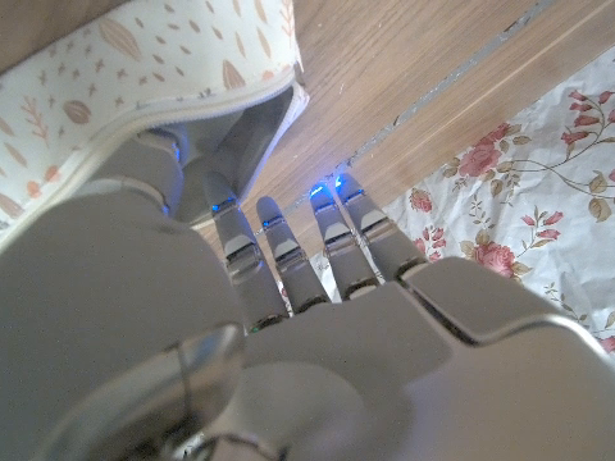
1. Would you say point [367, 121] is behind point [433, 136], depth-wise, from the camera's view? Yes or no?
no
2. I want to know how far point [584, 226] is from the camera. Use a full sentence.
In camera coordinates, point [584, 226] has a depth of 15.4 inches.
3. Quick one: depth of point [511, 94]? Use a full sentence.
In camera coordinates, point [511, 94] has a depth of 15.0 inches.
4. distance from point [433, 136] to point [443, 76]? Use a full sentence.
Measured in 3D, the distance from point [433, 136] to point [443, 76] is 4.7 inches.
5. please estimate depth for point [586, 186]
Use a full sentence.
From where the picture was taken, point [586, 186] is about 15.5 inches away.
